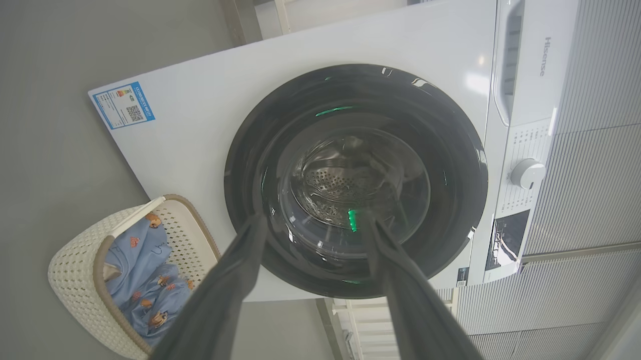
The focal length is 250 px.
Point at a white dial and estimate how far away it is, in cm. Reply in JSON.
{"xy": [528, 174], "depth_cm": 41.2}
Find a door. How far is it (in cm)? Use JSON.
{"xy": [251, 165], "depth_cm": 43.3}
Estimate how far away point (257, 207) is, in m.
0.471
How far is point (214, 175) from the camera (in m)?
0.482
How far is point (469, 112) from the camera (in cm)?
38.2
